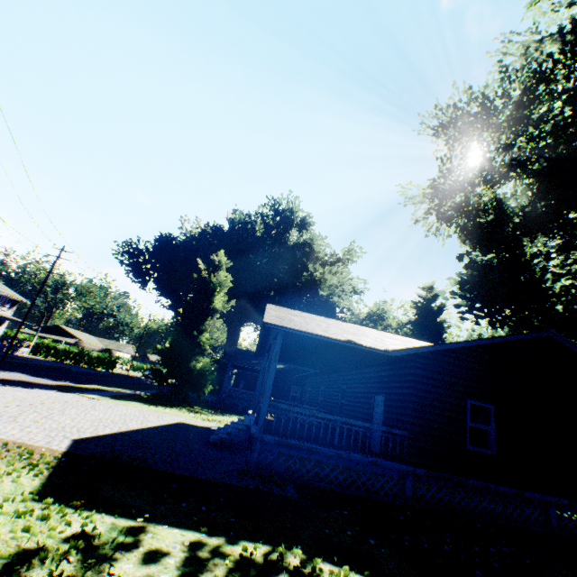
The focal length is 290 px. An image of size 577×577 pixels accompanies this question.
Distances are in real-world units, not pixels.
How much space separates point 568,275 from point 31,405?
2575 centimetres

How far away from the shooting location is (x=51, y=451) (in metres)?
6.91

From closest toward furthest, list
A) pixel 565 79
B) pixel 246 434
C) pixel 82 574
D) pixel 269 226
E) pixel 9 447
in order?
pixel 82 574 < pixel 9 447 < pixel 246 434 < pixel 565 79 < pixel 269 226

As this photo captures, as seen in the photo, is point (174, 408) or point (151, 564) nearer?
point (151, 564)

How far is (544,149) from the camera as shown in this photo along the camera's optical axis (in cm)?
1698

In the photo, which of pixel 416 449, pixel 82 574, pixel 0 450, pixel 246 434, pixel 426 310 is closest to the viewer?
pixel 82 574

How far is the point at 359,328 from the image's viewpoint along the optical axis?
1470 cm

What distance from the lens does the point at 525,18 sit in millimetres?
17781

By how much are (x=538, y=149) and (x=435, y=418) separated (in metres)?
17.7

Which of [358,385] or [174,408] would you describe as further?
[174,408]

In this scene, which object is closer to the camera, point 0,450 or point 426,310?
point 0,450

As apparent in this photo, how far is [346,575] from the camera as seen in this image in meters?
4.39

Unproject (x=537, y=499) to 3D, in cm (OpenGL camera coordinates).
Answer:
(829, -703, -959)

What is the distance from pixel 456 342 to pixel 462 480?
4.42 meters

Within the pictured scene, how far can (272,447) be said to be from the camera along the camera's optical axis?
9023mm

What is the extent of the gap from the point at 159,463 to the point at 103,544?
13.3 ft

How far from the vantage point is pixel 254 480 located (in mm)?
8094

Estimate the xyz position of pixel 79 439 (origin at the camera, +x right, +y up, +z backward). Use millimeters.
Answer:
(-5968, -4318, -8250)

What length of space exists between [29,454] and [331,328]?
958cm

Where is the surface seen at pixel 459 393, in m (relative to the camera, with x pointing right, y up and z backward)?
(6.12, -3.76, -10.33)

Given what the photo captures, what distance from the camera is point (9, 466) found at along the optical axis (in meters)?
5.58

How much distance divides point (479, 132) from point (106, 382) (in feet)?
127

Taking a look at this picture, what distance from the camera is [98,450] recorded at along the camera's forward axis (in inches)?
302
